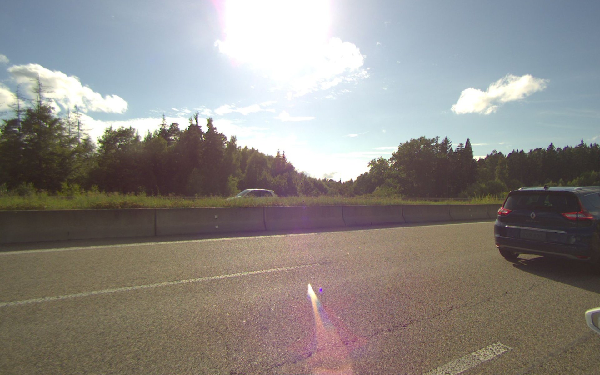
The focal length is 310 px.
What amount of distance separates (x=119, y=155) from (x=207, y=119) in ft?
65.4

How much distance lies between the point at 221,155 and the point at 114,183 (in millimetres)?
24108

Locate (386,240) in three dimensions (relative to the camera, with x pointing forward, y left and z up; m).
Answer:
(8.78, -2.40, -1.38)

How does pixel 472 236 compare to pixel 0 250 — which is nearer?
pixel 472 236

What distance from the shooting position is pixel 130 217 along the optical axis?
885cm

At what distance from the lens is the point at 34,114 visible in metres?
53.0

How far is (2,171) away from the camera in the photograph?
148ft

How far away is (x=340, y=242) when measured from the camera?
832 centimetres

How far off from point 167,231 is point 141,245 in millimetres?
2008

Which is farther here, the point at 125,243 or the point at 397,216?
the point at 397,216

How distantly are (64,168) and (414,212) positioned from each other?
203ft

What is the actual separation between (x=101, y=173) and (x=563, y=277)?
6432 cm

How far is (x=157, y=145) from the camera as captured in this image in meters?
63.9

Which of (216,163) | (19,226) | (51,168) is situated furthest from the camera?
(216,163)

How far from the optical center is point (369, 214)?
13.5 meters

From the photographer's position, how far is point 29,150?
49.8 metres

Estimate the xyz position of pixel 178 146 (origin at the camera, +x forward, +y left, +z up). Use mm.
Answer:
(71456, 28666, 9651)

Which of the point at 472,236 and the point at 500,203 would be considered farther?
the point at 472,236

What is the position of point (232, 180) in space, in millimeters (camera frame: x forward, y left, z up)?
(67629, 15391, 1975)

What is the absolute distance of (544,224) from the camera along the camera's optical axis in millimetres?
4726

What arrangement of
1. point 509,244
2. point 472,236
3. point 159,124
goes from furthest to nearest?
point 159,124, point 472,236, point 509,244

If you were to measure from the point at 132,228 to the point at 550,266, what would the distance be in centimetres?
952

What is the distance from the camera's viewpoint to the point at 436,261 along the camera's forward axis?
632 centimetres
